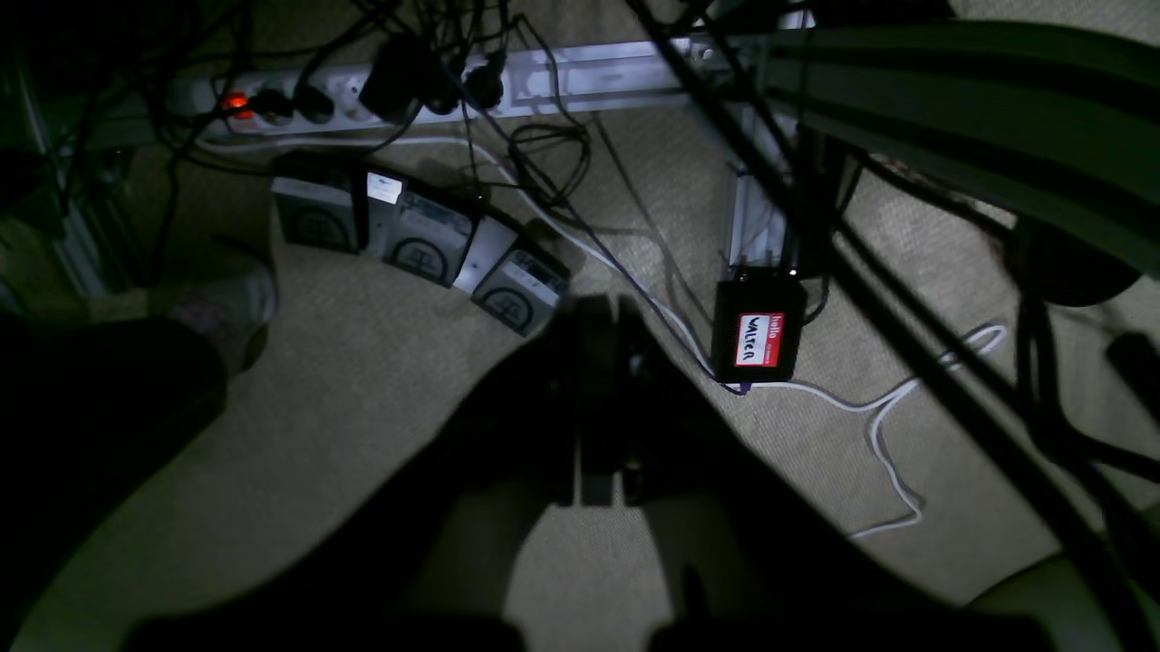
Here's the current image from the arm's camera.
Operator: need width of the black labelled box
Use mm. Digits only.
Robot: 103
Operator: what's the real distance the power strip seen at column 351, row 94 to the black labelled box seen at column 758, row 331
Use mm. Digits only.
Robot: 500
